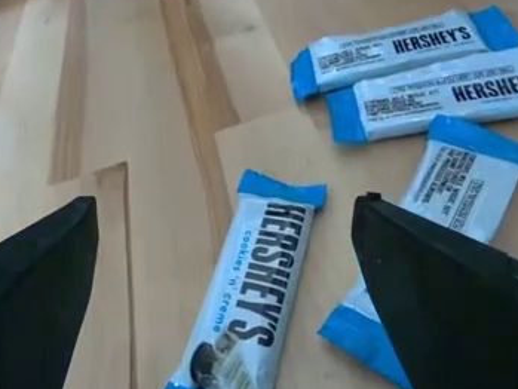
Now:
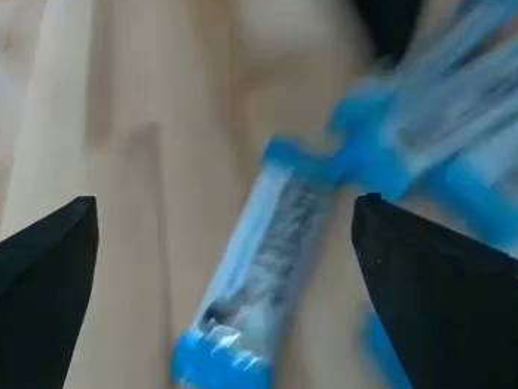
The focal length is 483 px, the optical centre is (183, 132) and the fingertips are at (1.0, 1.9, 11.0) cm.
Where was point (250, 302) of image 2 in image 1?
[236, 346]
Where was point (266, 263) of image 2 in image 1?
[250, 303]
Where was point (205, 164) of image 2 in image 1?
[178, 206]
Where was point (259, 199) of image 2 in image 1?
[237, 235]
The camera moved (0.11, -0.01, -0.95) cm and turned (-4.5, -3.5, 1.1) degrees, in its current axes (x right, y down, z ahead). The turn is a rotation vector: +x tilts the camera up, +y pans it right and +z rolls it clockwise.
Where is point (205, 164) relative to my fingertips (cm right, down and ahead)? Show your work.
Match in image 1: (178, 206)
Lens distortion: small
Without the rotation = (178, 206) rotated by (4.5, 3.5, -1.1) degrees = (209, 167)
Shift in x = 209 - 205 = 4 px, too small to triangulate
Depth by eye: about 21.6 cm
Right of the camera = (x - centre x) * depth / focal length = (205 - 183) * 21.6 / 483 = 1.0 cm
Down from the camera = (y - centre y) * depth / focal length = (164 - 132) * 21.6 / 483 = 1.4 cm
Offset = (right, down, depth) - fingertips = (1.0, 1.4, 21.6) - (1.0, 1.9, 11.0) = (0.0, -0.5, 10.6) cm
Would the fingertips close on that exact spot? no
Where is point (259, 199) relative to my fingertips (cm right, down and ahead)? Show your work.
Match in image 1: (237, 235)
Lens distortion: small
Without the rotation = (237, 235) rotated by (4.5, 3.5, -1.1) degrees = (268, 195)
Shift in x = 268 - 259 = 9 px, too small to triangulate
Depth by eye: about 18.5 cm
Right of the camera = (x - centre x) * depth / focal length = (259 - 183) * 18.5 / 483 = 2.9 cm
Down from the camera = (y - centre y) * depth / focal length = (199 - 132) * 18.5 / 483 = 2.6 cm
Offset = (right, down, depth) - fingertips = (2.9, 2.6, 18.5) - (1.0, 1.9, 11.0) = (1.9, 0.7, 7.5) cm
Would the fingertips close on that exact spot? no
